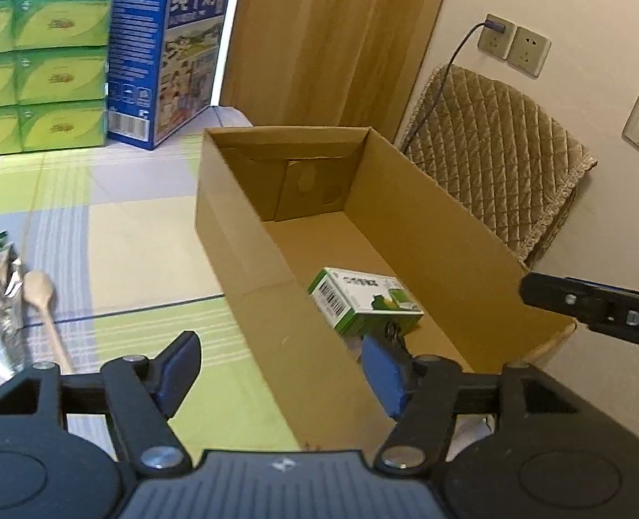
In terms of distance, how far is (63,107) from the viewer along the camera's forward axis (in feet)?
1.527

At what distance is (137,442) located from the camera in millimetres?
63

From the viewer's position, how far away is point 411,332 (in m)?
0.431

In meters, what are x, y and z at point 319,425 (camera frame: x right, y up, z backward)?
(0.002, -0.114, -0.267)

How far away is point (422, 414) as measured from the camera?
77mm

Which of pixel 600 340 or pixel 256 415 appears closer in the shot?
pixel 256 415

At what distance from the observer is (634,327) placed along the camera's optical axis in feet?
0.486

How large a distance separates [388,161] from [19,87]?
49.8 cm

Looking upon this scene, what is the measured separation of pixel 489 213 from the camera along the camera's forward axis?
30.37 inches

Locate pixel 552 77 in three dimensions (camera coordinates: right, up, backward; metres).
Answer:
(0.466, 0.346, -0.658)

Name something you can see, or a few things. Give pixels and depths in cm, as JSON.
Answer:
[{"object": "wooden spoon", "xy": [41, 300], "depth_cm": 31.2}, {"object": "table", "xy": [98, 231], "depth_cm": 41.8}, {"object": "blue milk case", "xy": [165, 55], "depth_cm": 48.6}, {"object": "carton", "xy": [363, 300], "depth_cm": 35.9}, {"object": "quilted chair", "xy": [501, 176], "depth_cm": 74.2}]

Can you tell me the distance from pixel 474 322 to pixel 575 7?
2.144 feet

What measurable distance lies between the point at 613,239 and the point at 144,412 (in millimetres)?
806

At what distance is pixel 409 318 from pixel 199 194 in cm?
25.4

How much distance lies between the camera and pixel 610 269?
639mm

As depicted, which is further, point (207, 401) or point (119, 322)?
point (119, 322)

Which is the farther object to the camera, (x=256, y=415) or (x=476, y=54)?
(x=476, y=54)

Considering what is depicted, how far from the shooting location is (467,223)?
0.391 meters
